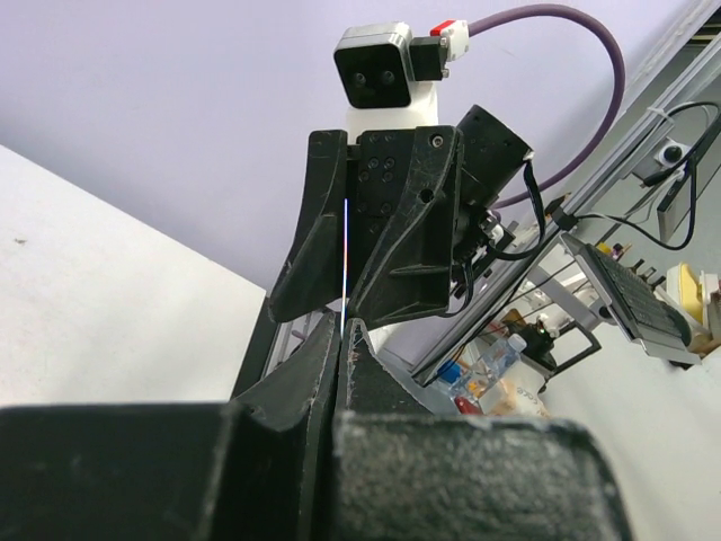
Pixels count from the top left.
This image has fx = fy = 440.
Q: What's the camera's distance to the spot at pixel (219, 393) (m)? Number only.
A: 0.553
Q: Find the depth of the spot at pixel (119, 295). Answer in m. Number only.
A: 0.578
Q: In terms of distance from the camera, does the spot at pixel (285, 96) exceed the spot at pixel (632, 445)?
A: No
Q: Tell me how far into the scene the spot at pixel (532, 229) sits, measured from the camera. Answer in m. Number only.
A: 0.745
